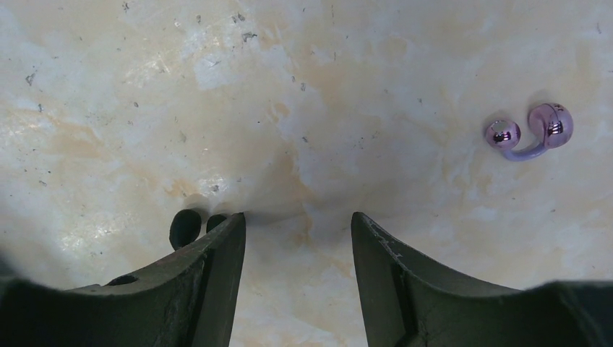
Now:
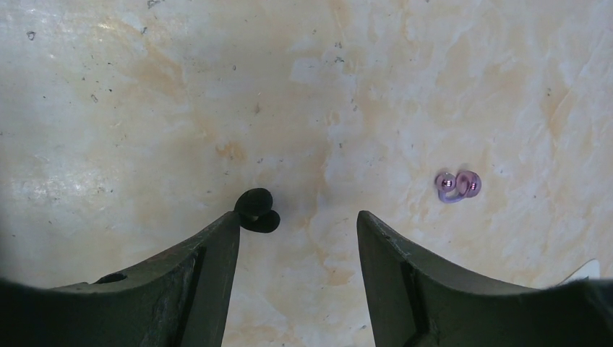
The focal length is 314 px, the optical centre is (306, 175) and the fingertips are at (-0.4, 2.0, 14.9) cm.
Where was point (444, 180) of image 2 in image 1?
[496, 133]
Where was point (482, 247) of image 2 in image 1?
out of view
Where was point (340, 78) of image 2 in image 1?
[263, 58]
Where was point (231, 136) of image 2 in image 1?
[173, 174]
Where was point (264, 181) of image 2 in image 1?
[231, 208]
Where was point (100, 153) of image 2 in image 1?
[75, 225]
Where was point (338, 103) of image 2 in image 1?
[276, 89]
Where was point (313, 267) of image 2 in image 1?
[338, 280]
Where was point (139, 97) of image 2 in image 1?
[73, 168]
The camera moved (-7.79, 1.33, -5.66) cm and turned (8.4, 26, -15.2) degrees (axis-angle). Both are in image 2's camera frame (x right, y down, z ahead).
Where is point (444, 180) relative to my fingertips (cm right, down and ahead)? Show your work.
Same point in image 1: (496, 133)
Lens distortion: small
With the camera's turn undone = (496, 133) rotated by (-8.4, -26, 15.2) degrees = (334, 209)
Disparity in x = 334 - 444 = -110 px
Pixels from centre = 334 - 306 = 28 px
Depth = (focal length · move right - pixels from centre · move ahead) / disparity = (314 · (-7.79) - 28 · (-5.66)) / (-110) = (-2446.06 - (-158.48)) / (-110) = -2287.58 / (-110) = 20.8 cm
Right of the camera = (x - centre x) · depth / focal length = (444 - 306) · 20.8 / 314 = 9.1 cm
Down from the camera = (y - centre y) · depth / focal length = (180 - 175) · 20.8 / 314 = 0.3 cm
Offset = (right, down, depth) - fingertips = (9.1, 0.3, 20.8) - (-0.4, 2.0, 14.9) = (9.5, -1.7, 5.9) cm
Between the fingers? no
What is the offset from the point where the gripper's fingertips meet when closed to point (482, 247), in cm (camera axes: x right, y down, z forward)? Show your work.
Same point in image 1: out of view, so can't triangulate
Estimated depth ≈ 25.8 cm
Right of the camera ≈ 14.6 cm
Down from the camera ≈ 6.0 cm
Offset = (right, down, depth) - fingertips = (14.6, 6.0, 25.8) - (-0.4, 2.0, 14.9) = (15.0, 4.0, 10.9) cm
Between the fingers? no
